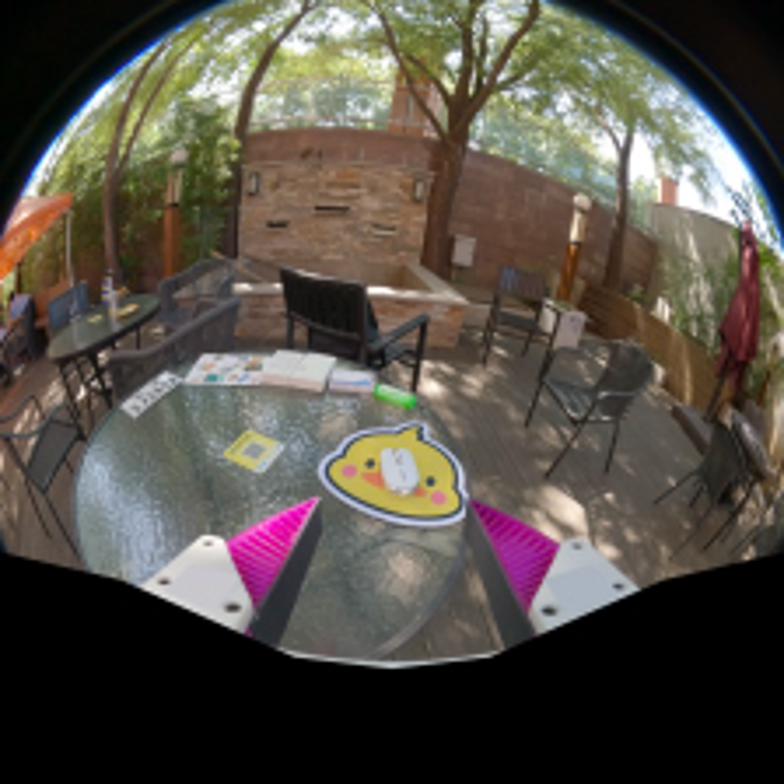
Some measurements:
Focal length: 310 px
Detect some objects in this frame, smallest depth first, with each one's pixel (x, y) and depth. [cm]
- yellow duck placemat: [393, 474]; 46.4 cm
- open book: [288, 369]; 68.3 cm
- black metal chair: [211, 330]; 91.4 cm
- black metal chair: [337, 316]; 117.0 cm
- black metal chair: [628, 369]; 138.8 cm
- black metal chair: [169, 316]; 179.3 cm
- black metal chair: [526, 285]; 254.8 cm
- lamp post: [568, 267]; 339.6 cm

